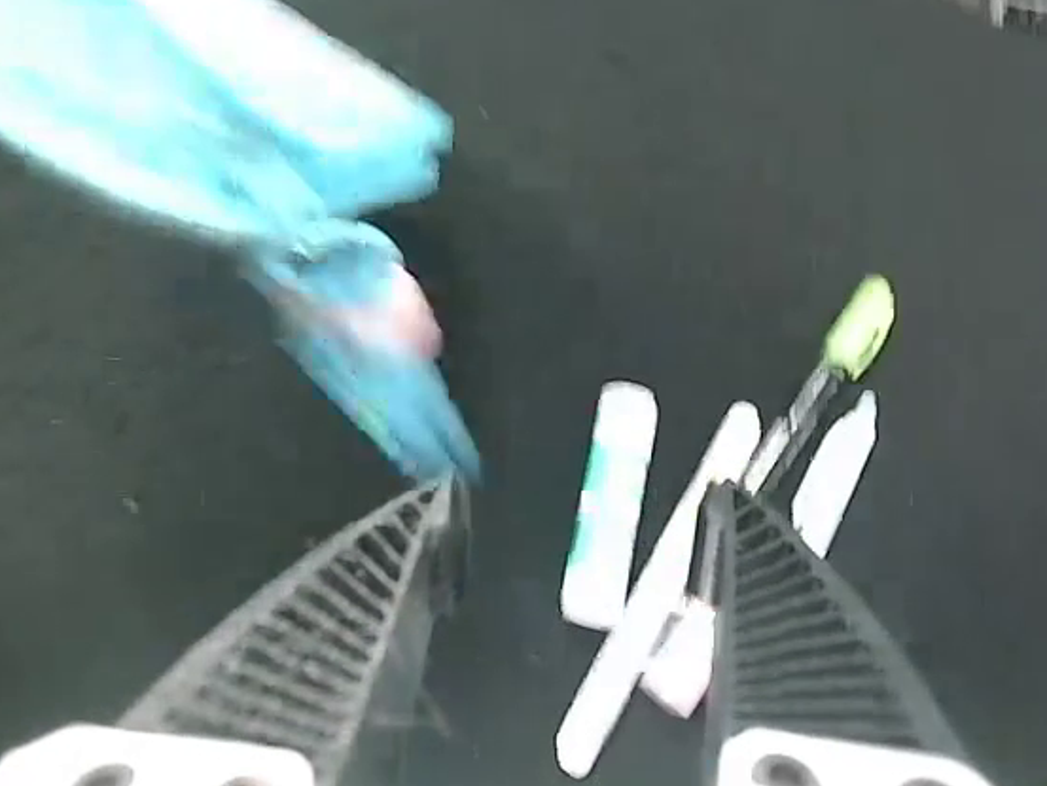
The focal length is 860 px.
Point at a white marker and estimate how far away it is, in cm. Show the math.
Position in the image: (604, 692)
Opposite edges: (563, 769), (755, 410)
Span in the image = sqrt((755 - 563)^2 + (769 - 410)^2) = 407 px
True span ≈ 14.2 cm
Depth = focal length * true span / span in the image = 860 * 14.2 / 407 = 30.0 cm
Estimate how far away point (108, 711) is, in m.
0.267
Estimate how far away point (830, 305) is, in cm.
34.2
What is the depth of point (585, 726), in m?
0.279
